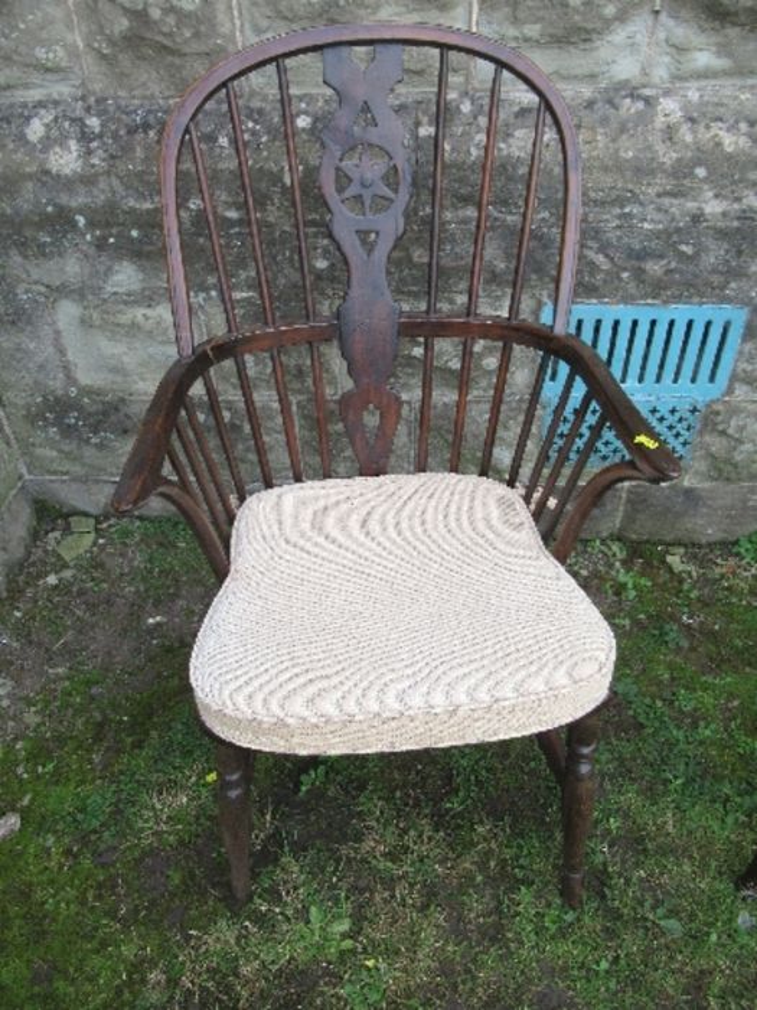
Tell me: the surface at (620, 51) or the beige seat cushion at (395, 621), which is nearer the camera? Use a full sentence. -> Measured from the camera, the closer of the surface at (620, 51) and the beige seat cushion at (395, 621) is the beige seat cushion at (395, 621).
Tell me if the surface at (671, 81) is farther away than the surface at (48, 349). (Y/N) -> N
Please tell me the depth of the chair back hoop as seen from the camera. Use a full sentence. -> Relative to the camera, the chair back hoop sits at a depth of 1.39 m.
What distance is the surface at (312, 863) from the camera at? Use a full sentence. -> The z-distance from the camera to the surface at (312, 863) is 1.48 m.
